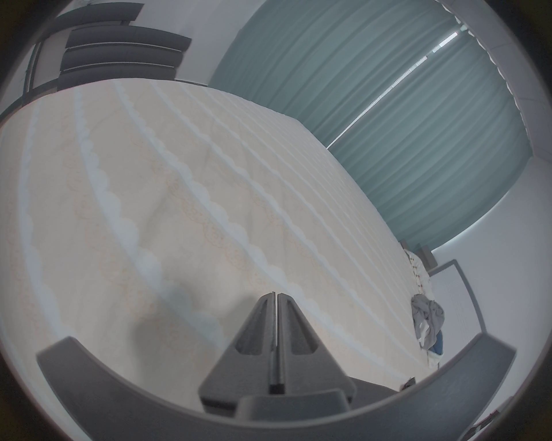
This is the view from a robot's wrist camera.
Under 160 millimetres from the camera, point column 206, row 301?
Answer:
yes
Under 600 millimetres from the camera, point column 395, row 209?
Answer:
no
Under 1800 millimetres from the camera, point column 390, row 141?
Answer:
yes
Under 1000 millimetres from the camera, point column 327, row 173?
Answer:
yes
Under 80 millimetres from the camera, point column 249, row 233?
Answer:
no
